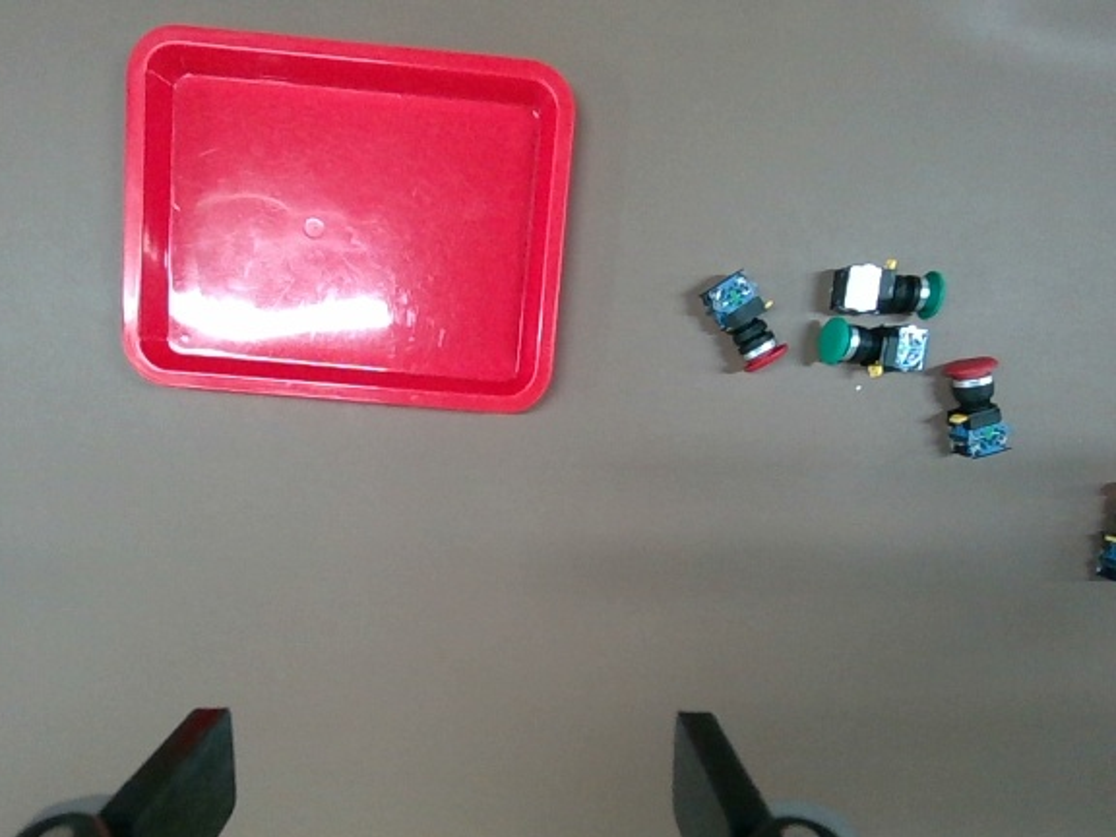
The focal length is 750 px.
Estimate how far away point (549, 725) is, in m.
0.66
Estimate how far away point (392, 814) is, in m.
0.67
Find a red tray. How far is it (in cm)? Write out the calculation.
Position in the image: (347, 208)
Endpoints: (127, 202), (562, 238)
Apparent size = sqrt((562 - 127)^2 + (238 - 202)^2) = 436 px
Actual size: about 33.0 cm
Depth = focal length * actual size / apparent size = 750 * 33.0 / 436 = 56.8 cm
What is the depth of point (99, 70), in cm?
57.3
